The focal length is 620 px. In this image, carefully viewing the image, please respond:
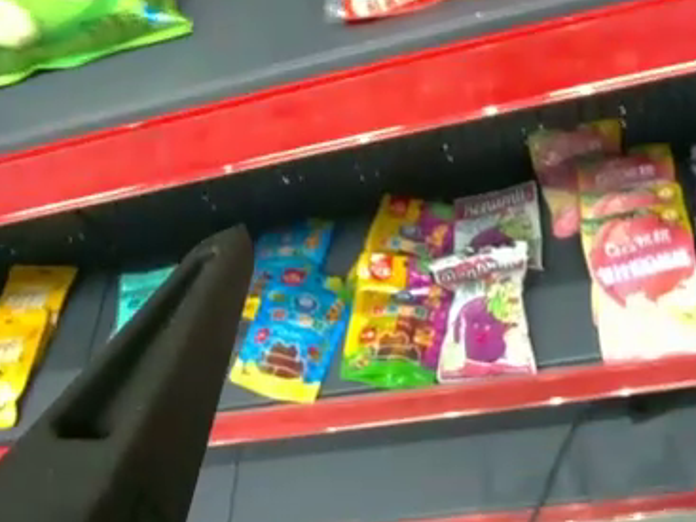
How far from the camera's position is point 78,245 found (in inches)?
37.47

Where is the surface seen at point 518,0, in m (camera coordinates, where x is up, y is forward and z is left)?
(0.134, 0.318, -0.088)

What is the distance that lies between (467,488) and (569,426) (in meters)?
0.191

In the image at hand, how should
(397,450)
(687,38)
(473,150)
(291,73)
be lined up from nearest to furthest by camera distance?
(687,38), (291,73), (473,150), (397,450)

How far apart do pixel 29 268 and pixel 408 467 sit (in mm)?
634

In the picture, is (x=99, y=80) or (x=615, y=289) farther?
(x=615, y=289)

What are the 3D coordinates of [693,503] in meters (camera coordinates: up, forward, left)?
(-0.363, 0.855, -0.512)

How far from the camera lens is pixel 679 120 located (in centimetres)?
70.3

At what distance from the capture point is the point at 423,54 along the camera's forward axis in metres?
0.329

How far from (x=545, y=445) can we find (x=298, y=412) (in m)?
0.448

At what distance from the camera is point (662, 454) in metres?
0.885

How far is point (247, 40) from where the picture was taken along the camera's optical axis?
38.9 centimetres

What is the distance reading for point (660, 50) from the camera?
0.974 feet

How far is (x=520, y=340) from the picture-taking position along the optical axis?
2.123 ft

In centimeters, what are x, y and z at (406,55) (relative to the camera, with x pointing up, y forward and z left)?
(10.8, 33.3, -3.2)

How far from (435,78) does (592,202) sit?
42.7cm

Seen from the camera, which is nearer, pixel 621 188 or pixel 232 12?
pixel 232 12

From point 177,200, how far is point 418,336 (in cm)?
39.0

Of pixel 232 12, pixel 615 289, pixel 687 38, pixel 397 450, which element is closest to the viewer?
pixel 687 38

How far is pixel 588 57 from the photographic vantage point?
1.012 feet

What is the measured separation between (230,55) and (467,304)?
39.9 centimetres

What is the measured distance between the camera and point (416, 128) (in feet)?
1.148

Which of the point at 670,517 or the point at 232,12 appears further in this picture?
the point at 670,517
